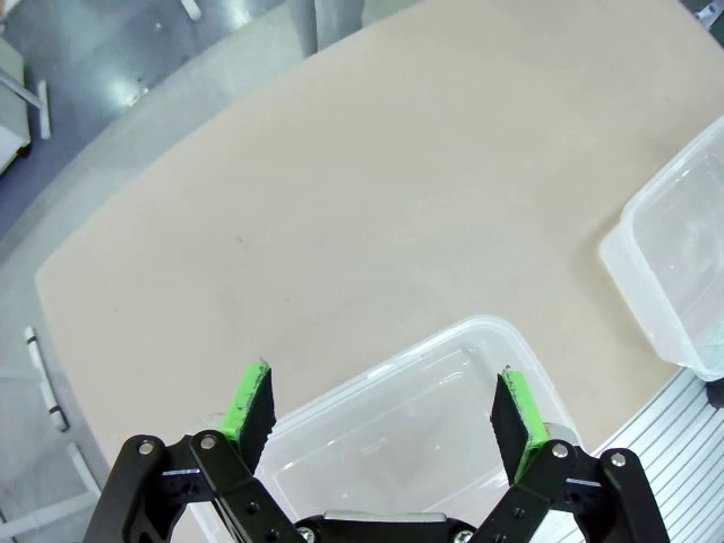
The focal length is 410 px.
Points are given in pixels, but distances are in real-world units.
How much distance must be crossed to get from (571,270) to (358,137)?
0.284 metres

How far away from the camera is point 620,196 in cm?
41.4

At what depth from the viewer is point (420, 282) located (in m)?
0.421

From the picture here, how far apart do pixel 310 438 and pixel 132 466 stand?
0.343m

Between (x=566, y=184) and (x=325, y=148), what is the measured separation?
28.1cm

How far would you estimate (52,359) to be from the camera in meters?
1.300

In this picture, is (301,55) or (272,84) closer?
(272,84)

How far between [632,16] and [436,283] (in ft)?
1.840

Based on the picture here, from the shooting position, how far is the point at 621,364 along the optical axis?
38.6 centimetres

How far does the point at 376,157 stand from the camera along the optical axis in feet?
1.470

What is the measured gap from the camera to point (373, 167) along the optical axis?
0.446 m

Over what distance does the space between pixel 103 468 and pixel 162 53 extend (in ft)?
5.608

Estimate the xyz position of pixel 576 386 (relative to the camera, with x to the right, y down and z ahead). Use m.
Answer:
(0.230, 0.117, 0.388)

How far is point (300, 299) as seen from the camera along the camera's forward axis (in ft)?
1.409

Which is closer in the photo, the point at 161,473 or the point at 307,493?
the point at 161,473

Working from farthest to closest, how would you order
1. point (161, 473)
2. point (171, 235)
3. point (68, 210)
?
point (68, 210), point (171, 235), point (161, 473)

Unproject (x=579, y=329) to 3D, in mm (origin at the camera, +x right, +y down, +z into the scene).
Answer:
(235, 56, 397)

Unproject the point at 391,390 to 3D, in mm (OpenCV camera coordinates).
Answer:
(31, 115, 405)

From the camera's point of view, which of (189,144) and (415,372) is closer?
(415,372)

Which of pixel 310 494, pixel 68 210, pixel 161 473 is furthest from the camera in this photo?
pixel 68 210

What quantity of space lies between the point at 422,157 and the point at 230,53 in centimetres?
144.7

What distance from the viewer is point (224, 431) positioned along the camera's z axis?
0.102 m

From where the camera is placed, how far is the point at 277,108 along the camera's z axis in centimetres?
47.1
